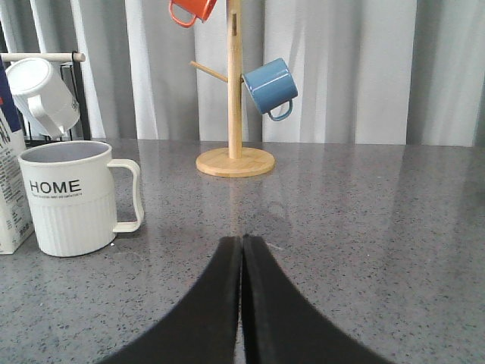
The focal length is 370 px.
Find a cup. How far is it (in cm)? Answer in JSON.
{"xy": [68, 178], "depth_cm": 33.5}
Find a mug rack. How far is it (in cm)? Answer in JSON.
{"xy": [70, 68], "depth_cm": 63.7}
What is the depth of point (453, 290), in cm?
31.3
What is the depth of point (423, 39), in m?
0.681
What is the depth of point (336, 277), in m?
0.329
